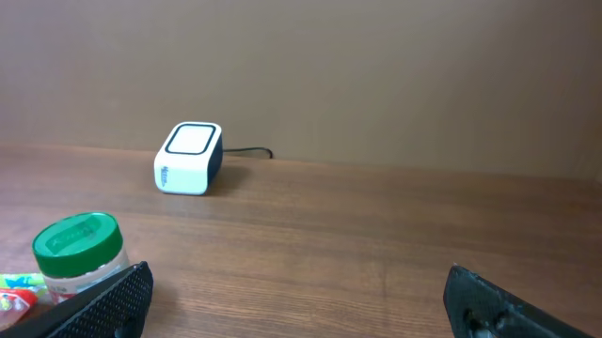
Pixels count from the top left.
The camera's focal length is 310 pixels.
Operator: Left of the end effector or right of it, where's the jar near column 80, row 254?
Robot: left
Operator: Project the fingertip-to-jar near column 80, row 254 vector onto the approach axis: how long is it?
Robot: about 12.4 centimeters
